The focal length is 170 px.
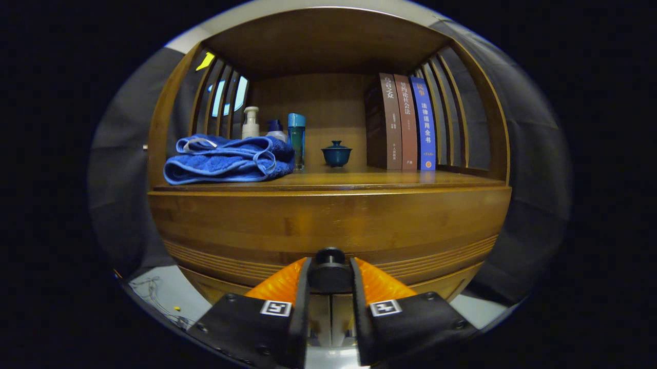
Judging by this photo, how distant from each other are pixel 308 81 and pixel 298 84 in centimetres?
3.4

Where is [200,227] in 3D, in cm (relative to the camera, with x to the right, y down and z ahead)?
(-14.9, 4.7, 14.3)

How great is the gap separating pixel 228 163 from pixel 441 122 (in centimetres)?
43.7

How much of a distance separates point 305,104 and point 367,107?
0.181 meters

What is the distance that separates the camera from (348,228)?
14.6cm

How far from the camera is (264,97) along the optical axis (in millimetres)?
422

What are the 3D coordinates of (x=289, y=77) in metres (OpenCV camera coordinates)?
(-0.137, -0.421, 0.408)

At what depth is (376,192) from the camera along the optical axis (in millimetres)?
143

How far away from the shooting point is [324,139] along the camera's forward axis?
1.513ft

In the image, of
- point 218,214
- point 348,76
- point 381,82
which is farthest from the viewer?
point 348,76

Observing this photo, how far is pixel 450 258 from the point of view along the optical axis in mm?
155

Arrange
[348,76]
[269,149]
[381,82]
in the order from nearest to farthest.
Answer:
[269,149] < [381,82] < [348,76]

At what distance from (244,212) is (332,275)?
0.101 meters

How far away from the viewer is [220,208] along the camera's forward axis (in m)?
0.139

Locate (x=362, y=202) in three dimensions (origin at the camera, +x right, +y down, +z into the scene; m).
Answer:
(0.026, 0.011, 0.141)

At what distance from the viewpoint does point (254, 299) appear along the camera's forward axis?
0.066 meters

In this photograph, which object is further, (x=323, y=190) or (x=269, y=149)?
(x=269, y=149)

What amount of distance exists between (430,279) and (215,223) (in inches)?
10.27

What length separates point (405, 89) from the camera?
28.1 centimetres

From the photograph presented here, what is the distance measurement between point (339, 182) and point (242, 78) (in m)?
0.524

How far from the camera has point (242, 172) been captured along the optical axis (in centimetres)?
17.8

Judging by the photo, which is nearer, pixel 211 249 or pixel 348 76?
pixel 211 249
